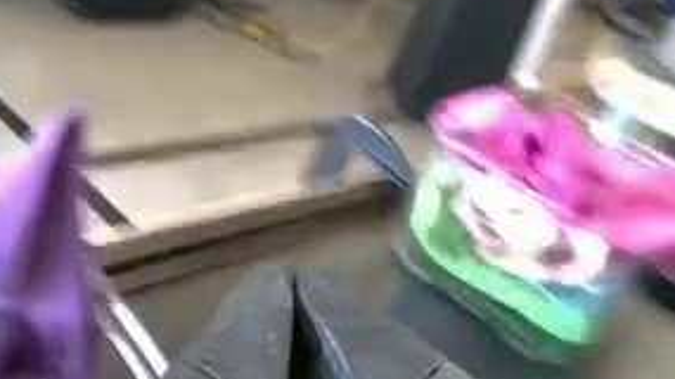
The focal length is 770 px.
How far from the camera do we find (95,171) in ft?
7.52

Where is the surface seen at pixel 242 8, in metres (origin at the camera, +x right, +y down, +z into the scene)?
(-0.551, -1.038, 4.341)

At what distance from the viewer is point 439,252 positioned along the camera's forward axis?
1.976ft

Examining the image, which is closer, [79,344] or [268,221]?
[79,344]

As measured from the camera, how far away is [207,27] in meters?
3.98

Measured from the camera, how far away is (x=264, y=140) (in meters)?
2.95

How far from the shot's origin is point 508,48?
3420 millimetres

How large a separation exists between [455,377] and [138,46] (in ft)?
11.49

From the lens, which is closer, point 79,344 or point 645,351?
point 79,344

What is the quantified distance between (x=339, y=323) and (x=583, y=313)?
508 millimetres

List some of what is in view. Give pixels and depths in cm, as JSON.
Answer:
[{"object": "purple towel", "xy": [34, 278], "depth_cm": 25.6}]

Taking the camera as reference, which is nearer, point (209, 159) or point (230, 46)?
point (209, 159)

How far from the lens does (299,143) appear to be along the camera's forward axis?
10.108 ft

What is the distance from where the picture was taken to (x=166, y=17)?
382.9 cm

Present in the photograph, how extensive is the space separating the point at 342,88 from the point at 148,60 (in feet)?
3.34

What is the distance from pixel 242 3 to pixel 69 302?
4.29m

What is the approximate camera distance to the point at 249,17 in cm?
421.7

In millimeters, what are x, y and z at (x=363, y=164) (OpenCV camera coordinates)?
(21, -23, 716)
